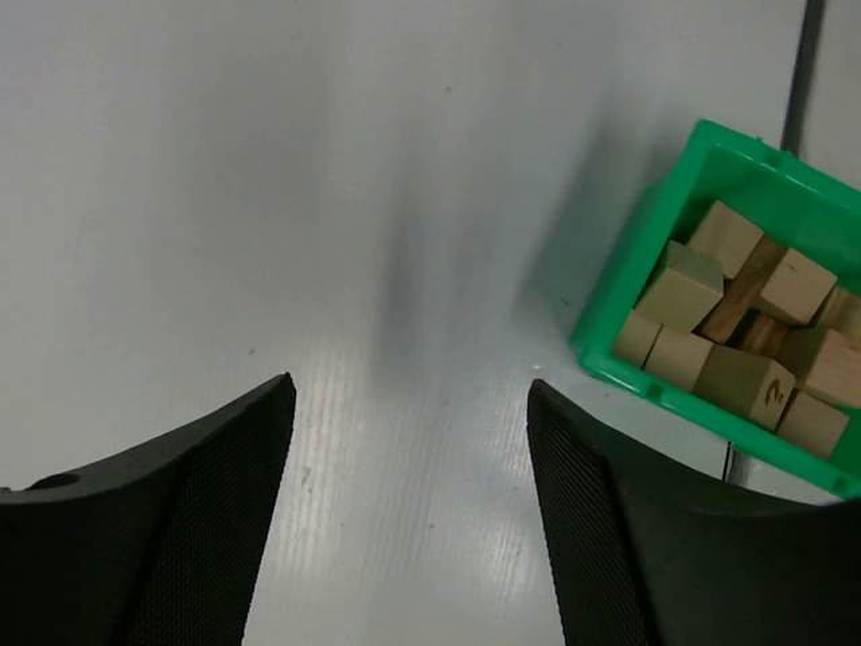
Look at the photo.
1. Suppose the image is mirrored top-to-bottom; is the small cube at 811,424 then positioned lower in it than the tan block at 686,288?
no
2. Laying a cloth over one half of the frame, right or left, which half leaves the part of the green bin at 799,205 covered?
right
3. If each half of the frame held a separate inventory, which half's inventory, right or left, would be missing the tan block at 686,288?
left
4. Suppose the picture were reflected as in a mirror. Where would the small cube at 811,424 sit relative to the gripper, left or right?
left
